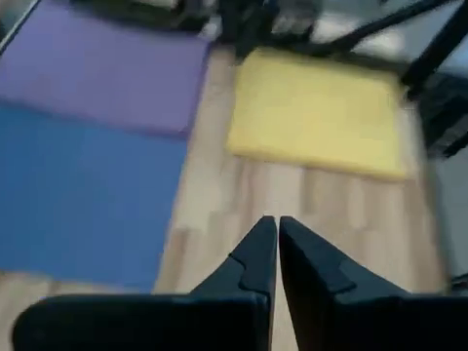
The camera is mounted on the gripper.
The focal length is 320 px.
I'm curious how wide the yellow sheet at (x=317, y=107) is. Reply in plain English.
My estimate is 30.1cm.
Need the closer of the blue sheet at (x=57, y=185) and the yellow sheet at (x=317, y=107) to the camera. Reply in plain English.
Pretty sure it's the blue sheet.
